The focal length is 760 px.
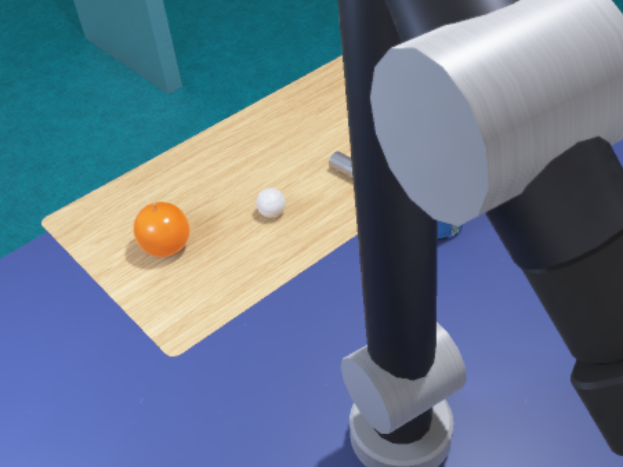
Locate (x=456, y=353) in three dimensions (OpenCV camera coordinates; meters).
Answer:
(0.133, 0.110, 0.694)

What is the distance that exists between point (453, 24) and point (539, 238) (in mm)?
99

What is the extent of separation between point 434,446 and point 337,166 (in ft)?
1.553

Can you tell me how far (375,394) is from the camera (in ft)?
2.218

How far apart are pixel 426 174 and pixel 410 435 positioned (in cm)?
45.7

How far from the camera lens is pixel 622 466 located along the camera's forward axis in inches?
29.62

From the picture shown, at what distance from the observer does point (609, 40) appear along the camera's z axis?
321mm

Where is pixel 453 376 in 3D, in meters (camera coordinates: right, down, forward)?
(0.131, 0.131, 0.694)

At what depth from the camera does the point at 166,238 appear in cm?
97.1

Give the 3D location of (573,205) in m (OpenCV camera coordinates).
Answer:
(0.112, -0.012, 0.327)

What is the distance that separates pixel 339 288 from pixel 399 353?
306 millimetres

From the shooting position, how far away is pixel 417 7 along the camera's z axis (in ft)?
1.151

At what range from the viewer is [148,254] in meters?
1.018

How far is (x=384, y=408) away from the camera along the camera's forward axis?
670 millimetres

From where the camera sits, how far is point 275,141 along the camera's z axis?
1176 mm

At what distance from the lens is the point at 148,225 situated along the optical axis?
38.14 inches
